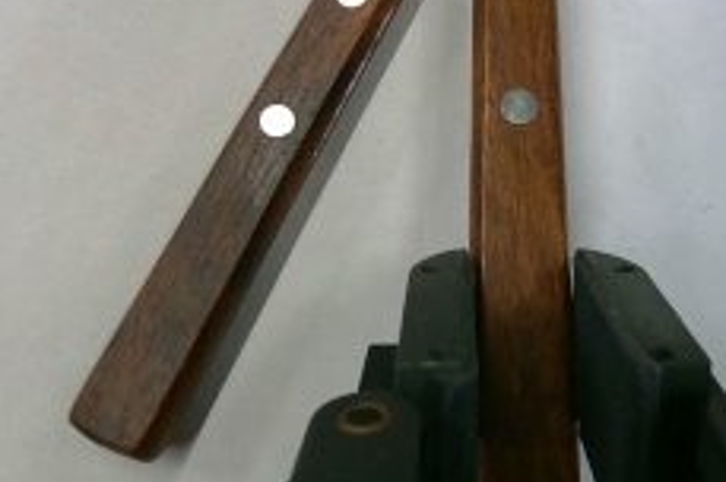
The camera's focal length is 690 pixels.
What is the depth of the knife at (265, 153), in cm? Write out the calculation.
Actual size ≈ 1.8 cm
Edges: (234, 135), (321, 186)
Apparent size = sqrt((321 - 234)^2 + (186 - 135)^2) = 101 px
Distance = focal length * actual size / apparent size = 690 * 1.8 / 101 = 12.3 cm
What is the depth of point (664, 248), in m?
0.126
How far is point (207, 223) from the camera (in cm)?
11.9
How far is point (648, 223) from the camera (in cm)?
12.7
